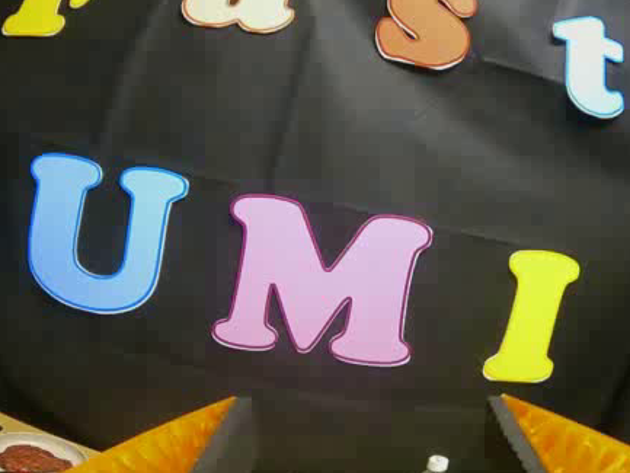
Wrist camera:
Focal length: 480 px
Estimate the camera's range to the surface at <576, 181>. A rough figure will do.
84 cm
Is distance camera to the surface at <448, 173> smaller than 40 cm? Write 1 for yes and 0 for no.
0
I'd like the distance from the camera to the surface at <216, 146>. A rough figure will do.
83 cm
